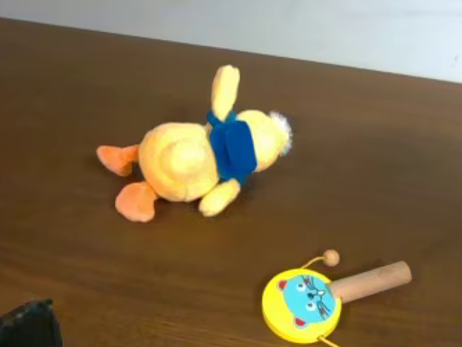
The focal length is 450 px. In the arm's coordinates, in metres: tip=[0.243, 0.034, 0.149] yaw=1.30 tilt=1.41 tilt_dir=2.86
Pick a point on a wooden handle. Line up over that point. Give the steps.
Wooden handle: pixel (391, 275)
Spot straight below the gripper: below the picture
Error right in the picture ≈ 0.093 m
Error up in the picture ≈ 0.144 m
Picture right, in the arm's axes = (cos(yaw), sin(yaw)) = (cos(1.30), sin(1.30)) = (0.267, 0.964)
Picture up, in the arm's axes = (-sin(yaw), cos(yaw)) = (-0.964, 0.267)
Move = error right × picture right + error up × picture up = 0.093 × (0.267, 0.964) + 0.144 × (-0.964, 0.267) = (-0.114, 0.128) m
New position = tip + move = (0.243, 0.034) + (-0.114, 0.128) = (0.129, 0.162) m
Distance to move = √((-0.114)² + 0.128²) = 0.171 m
Lined up before moving (within 0.02 m)? 0.171 ≥ 0.02, so no
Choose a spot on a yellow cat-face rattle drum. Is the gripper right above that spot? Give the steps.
Yellow cat-face rattle drum: pixel (303, 299)
Spot straight below the gripper: below the picture
Error right in the picture ≈ 0.032 m
Error up in the picture ≈ 0.124 m
Picture right, in the arm's axes = (cos(yaw), sin(yaw)) = (cos(1.30), sin(1.30)) = (0.267, 0.964)
Picture up, in the arm's axes = (-sin(yaw), cos(yaw)) = (-0.964, 0.267)
Move = error right × picture right + error up × picture up = 0.032 × (0.267, 0.964) + 0.124 × (-0.964, 0.267) = (-0.111, 0.064) m
New position = tip + move = (0.243, 0.034) + (-0.111, 0.064) = (0.132, 0.098) m
Distance to move = √((-0.111)² + 0.064²) = 0.128 m
Lined up (within 0.02 m)? 0.128 ≥ 0.02, so no
